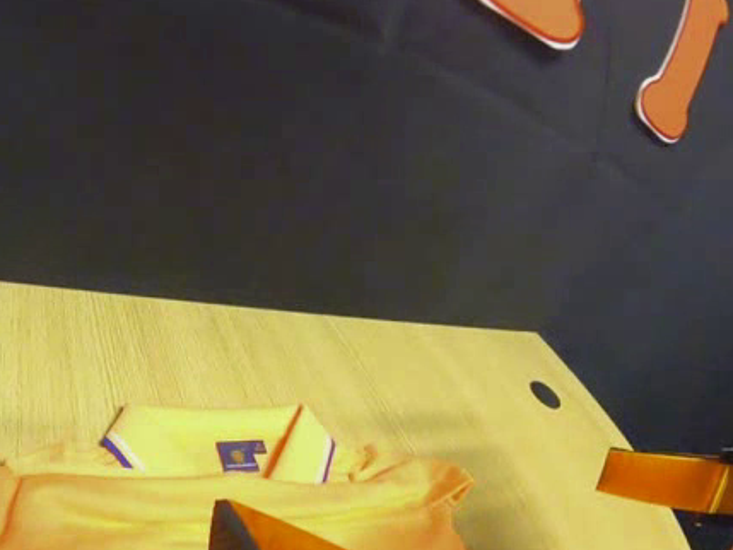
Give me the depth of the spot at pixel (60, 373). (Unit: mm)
338 millimeters
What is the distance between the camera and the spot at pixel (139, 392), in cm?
36.5 centimeters
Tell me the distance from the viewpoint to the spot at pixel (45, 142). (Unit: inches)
12.7 inches
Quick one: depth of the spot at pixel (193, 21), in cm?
32.6 centimeters
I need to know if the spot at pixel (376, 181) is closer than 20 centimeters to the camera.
no
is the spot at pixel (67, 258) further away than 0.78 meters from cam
no
